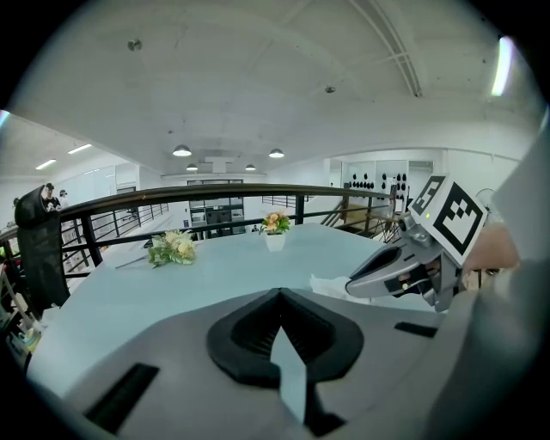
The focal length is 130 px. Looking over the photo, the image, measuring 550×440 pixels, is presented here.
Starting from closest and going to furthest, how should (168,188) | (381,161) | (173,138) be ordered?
(168,188)
(173,138)
(381,161)

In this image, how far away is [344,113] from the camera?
2.504 m

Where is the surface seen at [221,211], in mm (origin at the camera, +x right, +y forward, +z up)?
(-3056, 6759, 570)

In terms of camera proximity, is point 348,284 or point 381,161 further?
point 381,161

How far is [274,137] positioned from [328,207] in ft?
11.057

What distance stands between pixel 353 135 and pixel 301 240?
3.966 m

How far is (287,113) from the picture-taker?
3.088 metres

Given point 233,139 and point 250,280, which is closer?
point 250,280

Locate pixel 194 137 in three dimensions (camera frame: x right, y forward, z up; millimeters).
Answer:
(-2851, 3571, 2922)

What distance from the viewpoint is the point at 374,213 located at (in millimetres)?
1672

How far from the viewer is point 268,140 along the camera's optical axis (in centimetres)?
453.6

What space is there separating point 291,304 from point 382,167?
18.051ft

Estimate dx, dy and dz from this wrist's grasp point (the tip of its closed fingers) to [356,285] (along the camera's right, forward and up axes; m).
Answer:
(0.095, 0.034, -0.029)

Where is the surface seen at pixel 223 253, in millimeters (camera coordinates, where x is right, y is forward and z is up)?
(-193, 437, -114)

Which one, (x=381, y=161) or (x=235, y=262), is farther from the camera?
(x=381, y=161)

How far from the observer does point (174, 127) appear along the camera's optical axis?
2.722 meters

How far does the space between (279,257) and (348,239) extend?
380 mm

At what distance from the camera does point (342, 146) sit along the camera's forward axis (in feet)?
11.261

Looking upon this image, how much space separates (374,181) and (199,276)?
5.403 meters

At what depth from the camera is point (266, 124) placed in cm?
357.7

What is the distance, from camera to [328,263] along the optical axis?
37.9cm

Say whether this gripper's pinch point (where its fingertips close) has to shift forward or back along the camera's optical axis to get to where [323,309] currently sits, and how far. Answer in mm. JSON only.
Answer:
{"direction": "back", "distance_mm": 45}

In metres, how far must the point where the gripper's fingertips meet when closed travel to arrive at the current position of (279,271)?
0.246

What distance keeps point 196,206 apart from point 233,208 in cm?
197.6

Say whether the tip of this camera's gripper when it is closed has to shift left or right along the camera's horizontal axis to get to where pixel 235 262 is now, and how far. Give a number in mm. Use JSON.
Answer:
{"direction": "left", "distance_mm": 139}

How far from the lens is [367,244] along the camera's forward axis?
1.695 ft

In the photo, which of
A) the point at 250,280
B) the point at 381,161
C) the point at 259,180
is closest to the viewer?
the point at 250,280
